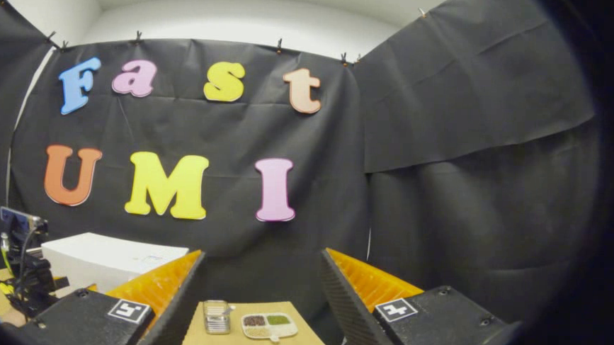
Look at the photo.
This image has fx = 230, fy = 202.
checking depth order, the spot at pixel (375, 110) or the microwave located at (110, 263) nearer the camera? The microwave located at (110, 263), by the look of it.
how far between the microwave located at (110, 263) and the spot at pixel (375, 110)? That's roughly 117.1 cm.
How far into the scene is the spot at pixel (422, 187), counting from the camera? Estimated at 75.1 cm.
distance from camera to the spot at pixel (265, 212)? The camera is 88.0 cm from the spot at pixel (265, 212).
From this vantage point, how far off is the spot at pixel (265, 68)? Around 101.4 cm.
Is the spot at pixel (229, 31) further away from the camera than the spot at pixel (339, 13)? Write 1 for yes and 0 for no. 0
